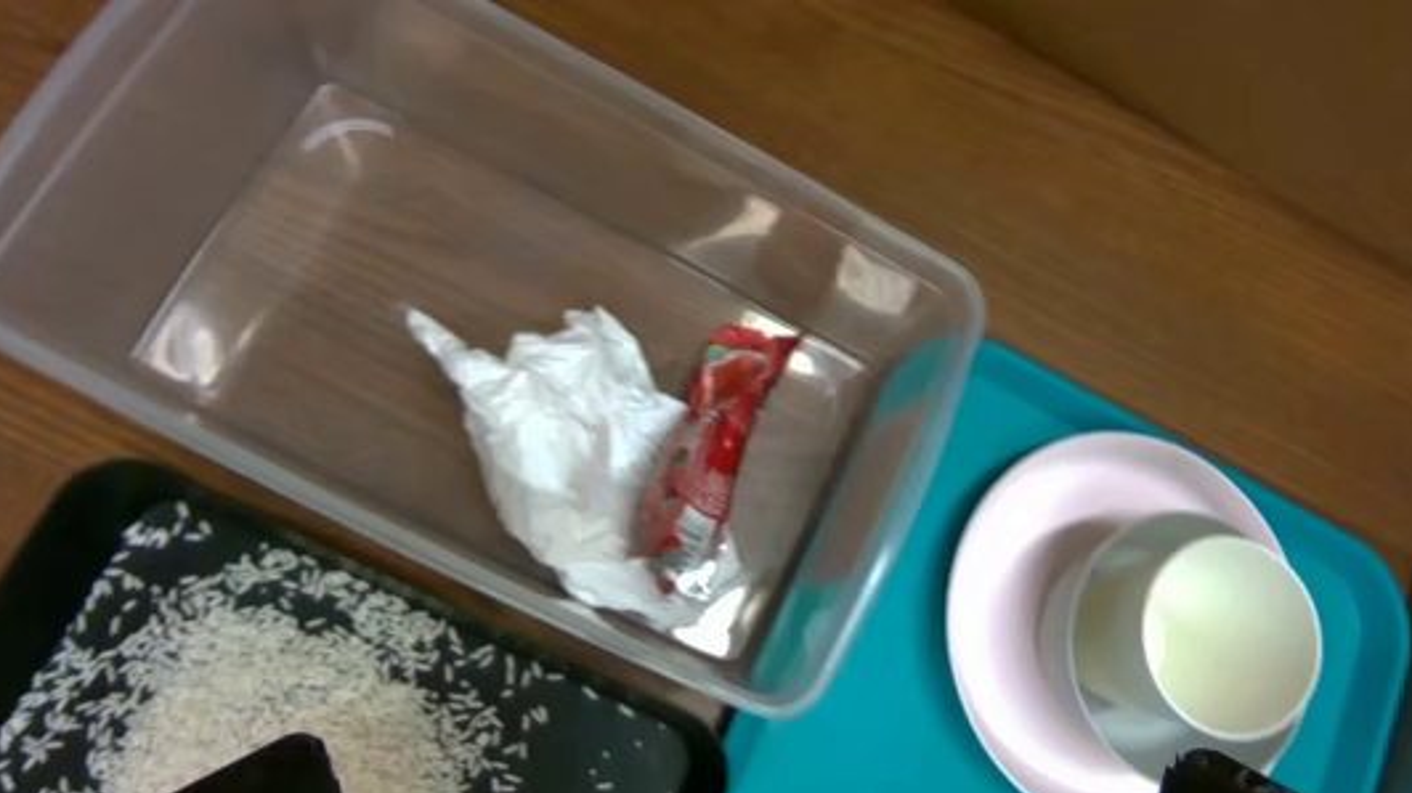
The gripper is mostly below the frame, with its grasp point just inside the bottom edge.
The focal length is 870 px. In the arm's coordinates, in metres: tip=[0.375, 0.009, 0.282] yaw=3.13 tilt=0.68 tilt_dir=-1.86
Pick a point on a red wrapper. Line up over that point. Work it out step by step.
Red wrapper: at (688, 491)
Where the gripper would land: (605, 682)
Error right in the picture ≈ 0.029 m
Error up in the picture ≈ 0.078 m
Picture right, in the arm's axes = (cos(yaw), sin(yaw)) = (cos(3.13), sin(3.13)) = (-1.000, 0.012)
Picture up, in the arm's axes = (-sin(yaw), cos(yaw)) = (-0.012, -1.000)
Move = error right × picture right + error up × picture up = 0.029 × (-1.000, 0.012) + 0.078 × (-0.012, -1.000) = (-0.030, -0.078) m
Goal = tip + move = (0.375, 0.009) + (-0.030, -0.078) = (0.345, -0.069) m
Distance to move = √((-0.030)² + (-0.078)²) = 0.084 m
Already lined up (within 0.02 m)? 0.084 ≥ 0.02, so no
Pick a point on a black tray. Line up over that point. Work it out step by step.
Black tray: at (11, 637)
Where the gripper would land: (605, 682)
Error right in the picture ≈ -0.222 m
Error up in the picture ≈ 0.016 m
Picture right, in the arm's axes = (cos(yaw), sin(yaw)) = (cos(3.13), sin(3.13)) = (-1.000, 0.012)
Picture up, in the arm's axes = (-sin(yaw), cos(yaw)) = (-0.012, -1.000)
Move = error right × picture right + error up × picture up = -0.222 × (-1.000, 0.012) + 0.016 × (-0.012, -1.000) = (0.222, -0.019) m
Goal = tip + move = (0.375, 0.009) + (0.222, -0.019) = (0.597, -0.010) m
Distance to move = √(0.222² + (-0.019)²) = 0.223 m
Already lined up (within 0.02 m)? 0.223 ≥ 0.02, so no
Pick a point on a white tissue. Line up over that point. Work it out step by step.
White tissue: at (571, 420)
Where the gripper would land: (605, 682)
Error right in the picture ≈ -0.019 m
Error up in the picture ≈ 0.105 m
Picture right, in the arm's axes = (cos(yaw), sin(yaw)) = (cos(3.13), sin(3.13)) = (-1.000, 0.012)
Picture up, in the arm's axes = (-sin(yaw), cos(yaw)) = (-0.012, -1.000)
Move = error right × picture right + error up × picture up = -0.019 × (-1.000, 0.012) + 0.105 × (-0.012, -1.000) = (0.018, -0.105) m
Goal = tip + move = (0.375, 0.009) + (0.018, -0.105) = (0.393, -0.096) m
Distance to move = √(0.018² + (-0.105)²) = 0.107 m
Already lined up (within 0.02 m)? 0.107 ≥ 0.02, so no
